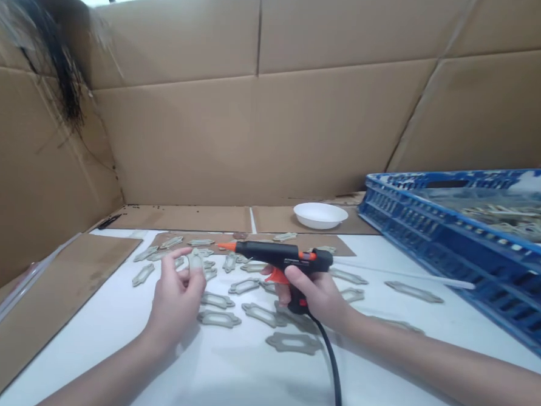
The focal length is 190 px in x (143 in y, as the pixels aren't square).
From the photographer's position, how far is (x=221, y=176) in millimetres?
573

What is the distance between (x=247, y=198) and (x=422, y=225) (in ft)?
1.27

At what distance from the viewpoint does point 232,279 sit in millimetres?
331

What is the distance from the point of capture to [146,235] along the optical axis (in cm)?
41.9

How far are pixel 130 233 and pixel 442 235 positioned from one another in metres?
0.62

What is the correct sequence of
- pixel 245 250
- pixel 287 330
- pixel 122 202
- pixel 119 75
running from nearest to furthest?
pixel 245 250, pixel 287 330, pixel 119 75, pixel 122 202

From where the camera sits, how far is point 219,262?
0.37 m

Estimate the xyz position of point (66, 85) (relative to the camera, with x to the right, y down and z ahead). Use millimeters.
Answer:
(-391, -312, 278)

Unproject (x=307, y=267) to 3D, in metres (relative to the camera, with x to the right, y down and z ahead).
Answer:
(0.036, 0.094, 0.229)

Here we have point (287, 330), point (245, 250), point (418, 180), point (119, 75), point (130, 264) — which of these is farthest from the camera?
point (418, 180)

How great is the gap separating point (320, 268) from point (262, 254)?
6.1 centimetres

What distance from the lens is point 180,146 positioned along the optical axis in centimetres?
50.6

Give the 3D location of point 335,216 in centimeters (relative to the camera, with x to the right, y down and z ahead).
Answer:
(14.3, 4.3, 52.4)

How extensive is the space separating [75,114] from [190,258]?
484 mm

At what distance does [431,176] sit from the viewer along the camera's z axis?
64.9 cm

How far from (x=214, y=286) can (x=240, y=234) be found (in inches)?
7.22

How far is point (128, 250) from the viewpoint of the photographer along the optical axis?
356mm

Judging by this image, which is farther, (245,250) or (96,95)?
(96,95)

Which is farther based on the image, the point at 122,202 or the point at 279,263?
the point at 122,202

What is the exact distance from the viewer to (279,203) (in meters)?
0.65

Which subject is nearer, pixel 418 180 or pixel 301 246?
pixel 301 246

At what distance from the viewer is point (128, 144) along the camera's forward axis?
1.549 ft

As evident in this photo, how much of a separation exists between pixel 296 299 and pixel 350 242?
0.29m
